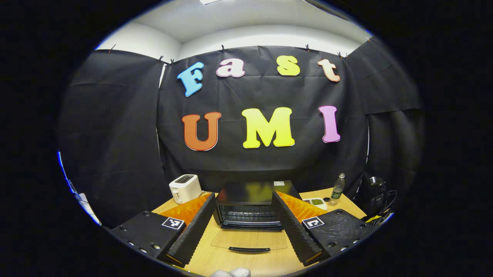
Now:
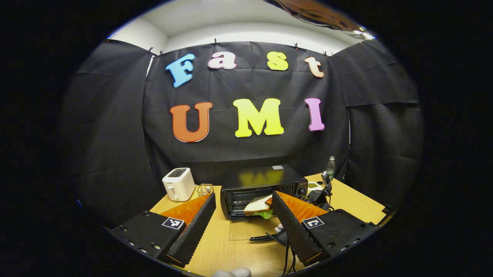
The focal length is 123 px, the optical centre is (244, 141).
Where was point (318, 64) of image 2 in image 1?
[333, 66]
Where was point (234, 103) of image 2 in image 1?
[243, 113]
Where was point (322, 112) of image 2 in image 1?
[339, 121]
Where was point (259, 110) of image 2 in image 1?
[268, 120]
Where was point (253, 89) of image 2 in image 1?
[263, 98]
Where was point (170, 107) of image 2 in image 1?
[182, 116]
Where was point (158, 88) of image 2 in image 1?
[171, 97]
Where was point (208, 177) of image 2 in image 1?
[215, 185]
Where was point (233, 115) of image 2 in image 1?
[242, 125]
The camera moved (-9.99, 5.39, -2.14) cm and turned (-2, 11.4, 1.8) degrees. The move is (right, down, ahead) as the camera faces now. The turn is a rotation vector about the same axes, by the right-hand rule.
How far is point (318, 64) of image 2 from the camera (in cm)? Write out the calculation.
Same point in image 1: (333, 66)
Lens distortion: too large to triangulate
Depth ≈ 76.1 cm
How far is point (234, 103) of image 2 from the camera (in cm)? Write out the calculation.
Same point in image 1: (243, 113)
Lens distortion: too large to triangulate
Depth ≈ 77.5 cm
